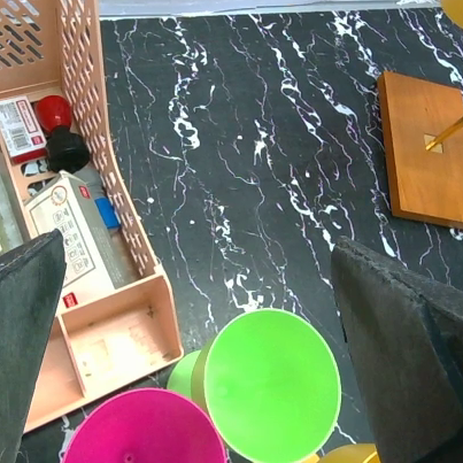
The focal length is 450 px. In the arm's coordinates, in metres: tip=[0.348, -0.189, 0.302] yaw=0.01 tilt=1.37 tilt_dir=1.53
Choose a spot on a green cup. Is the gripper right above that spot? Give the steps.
Green cup: pixel (263, 379)
Where the gripper would land: (122, 361)
Error right in the picture ≈ 0.091 m
Error up in the picture ≈ -0.022 m
Picture right, in the arm's axes = (cos(yaw), sin(yaw)) = (cos(0.01), sin(0.01)) = (1.000, 0.010)
Picture up, in the arm's axes = (-sin(yaw), cos(yaw)) = (-0.010, 1.000)
Move = error right × picture right + error up × picture up = 0.091 × (1.000, 0.010) + (-0.022) × (-0.010, 1.000) = (0.091, -0.021) m
New position = tip + move = (0.348, -0.189) + (0.091, -0.021) = (0.439, -0.210) m
Length of the move = √(0.091² + (-0.021)²) = 0.093 m
Lined up (within 0.02 m)? 0.093 ≥ 0.02, so no
